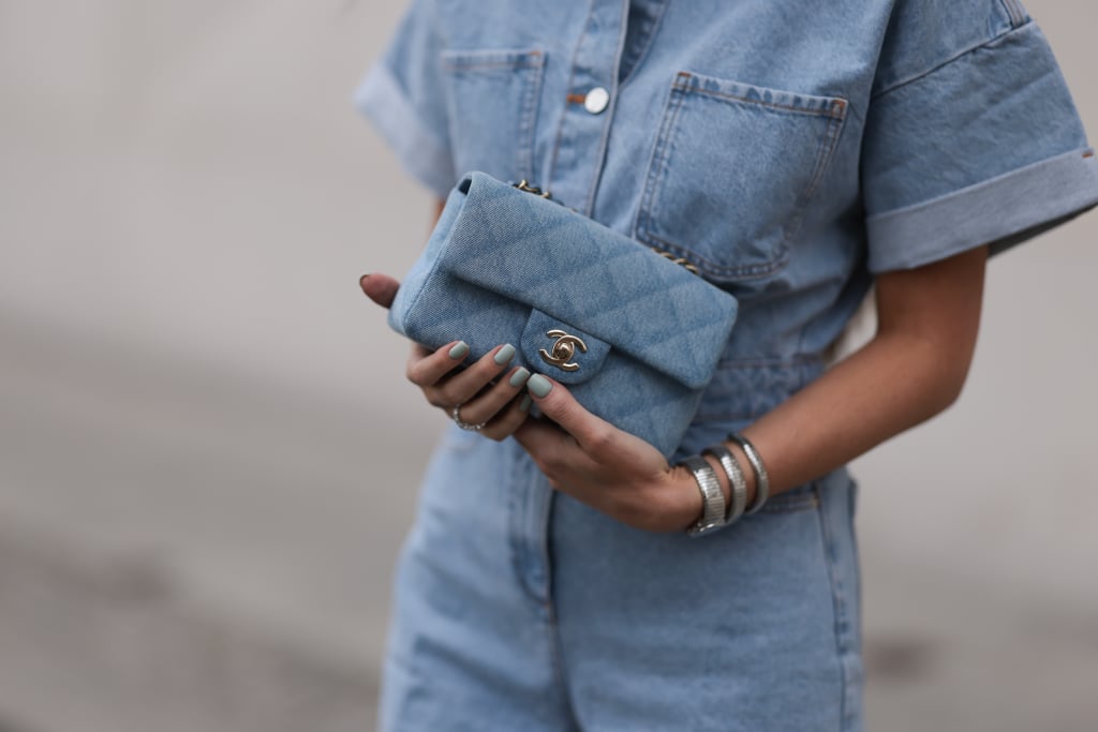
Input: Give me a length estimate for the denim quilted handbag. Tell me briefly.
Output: Probably 20.0 cm.
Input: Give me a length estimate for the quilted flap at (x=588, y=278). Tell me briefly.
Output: Probably 18.9 cm.
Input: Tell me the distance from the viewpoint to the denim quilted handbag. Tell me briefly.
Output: Estimated at 113.1 cm.
